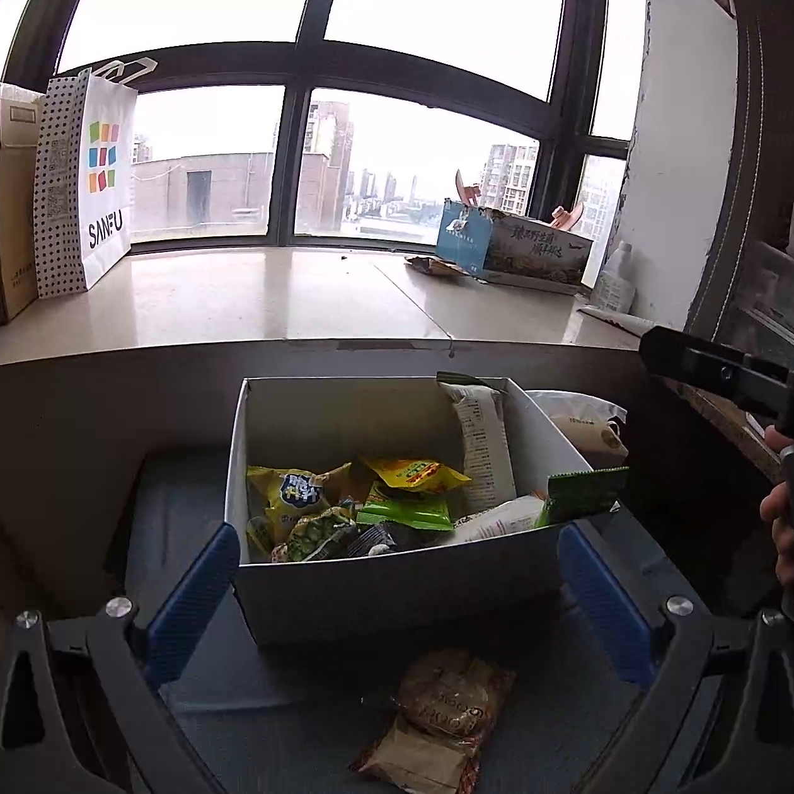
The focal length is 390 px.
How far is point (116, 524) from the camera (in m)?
0.44
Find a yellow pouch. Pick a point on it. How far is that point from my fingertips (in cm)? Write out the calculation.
Where the fingertips would meet: at (400, 512), depth ≈ 13.1 cm
Yellow pouch: at (402, 474), depth ≈ 35.1 cm
Ahead = object depth - fingertip depth = 35.1 - 13.1 = 22.0 cm
Right of the fingertips ≈ 0.2 cm
Down from the fingertips ≈ 2.2 cm
Straight-line distance = √(ahead² + right² + down²) = √(22.0² + 0.2² + 2.2²) = 22.1 cm
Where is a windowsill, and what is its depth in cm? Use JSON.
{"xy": [224, 294], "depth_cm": 50.3}
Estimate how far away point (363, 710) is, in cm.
22.1
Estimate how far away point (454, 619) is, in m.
0.30
